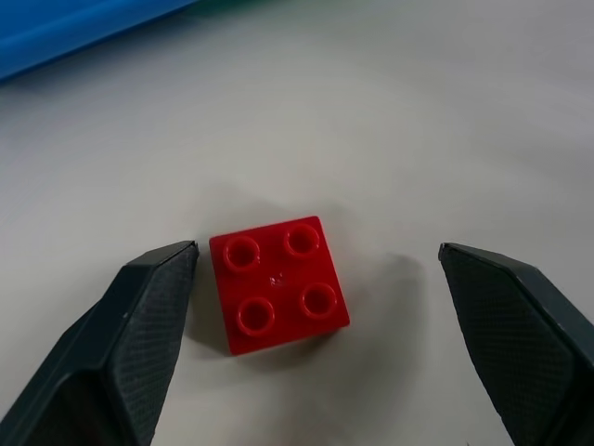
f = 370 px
**How far into the scene is the red block located at (277,284), counting from the camera, in inches?**
The red block located at (277,284) appears at a camera distance of 3.9 inches.

**Wider than 0.5 inches? I mean the red block located at (277,284). Answer yes or no.**
yes

